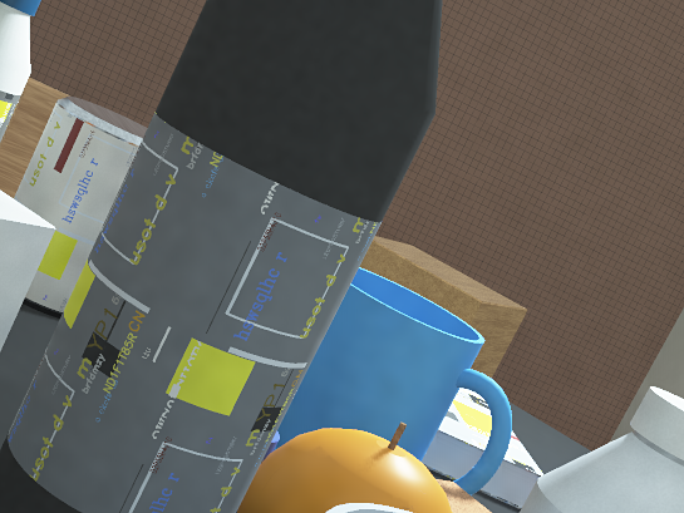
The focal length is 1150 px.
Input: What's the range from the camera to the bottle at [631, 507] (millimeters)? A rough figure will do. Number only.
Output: 338
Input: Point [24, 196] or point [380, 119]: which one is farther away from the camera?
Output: point [24, 196]
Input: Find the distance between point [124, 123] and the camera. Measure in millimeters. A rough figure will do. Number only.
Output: 642
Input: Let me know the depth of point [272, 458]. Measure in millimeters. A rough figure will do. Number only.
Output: 407
